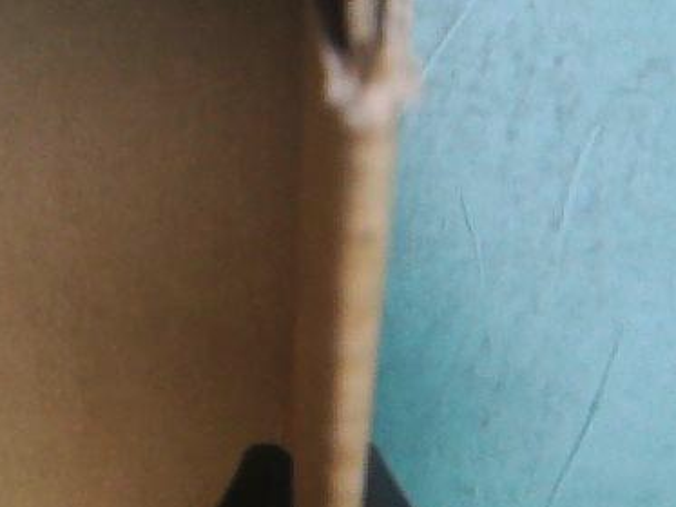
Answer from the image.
- Determine whether the surface at <495, 366> is positioned at a distance of less than 0.4 m from the camera.
A. No
B. Yes
- B
- Determine whether the surface at <644, 55> is positioned at a distance of less than 0.1 m from the camera.
A. No
B. Yes
- A
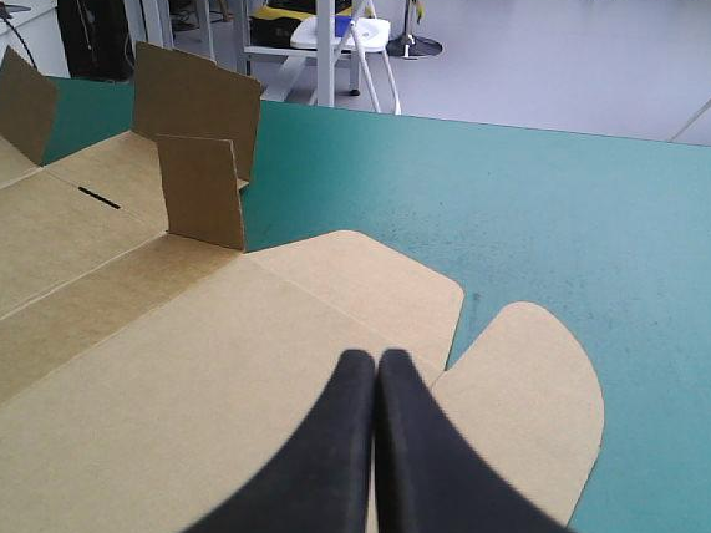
- Determine whether the surface at <95, 239> is positioned at a distance of less than 0.34 m from the camera.
A. No
B. Yes
- A
- Determine whether the surface at <118, 377> is positioned at a distance of less than 0.73 m from the camera.
A. No
B. Yes
- B
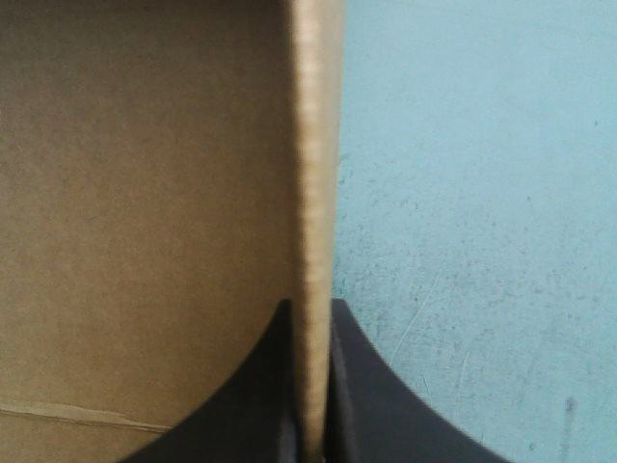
- Determine whether the surface at <542, 335> is positioned at a distance of less than 0.16 m from the camera.
A. No
B. Yes
- A
- Determine whether the surface at <460, 207> is positioned at a distance of less than 0.16 m from the camera.
A. No
B. Yes
- A
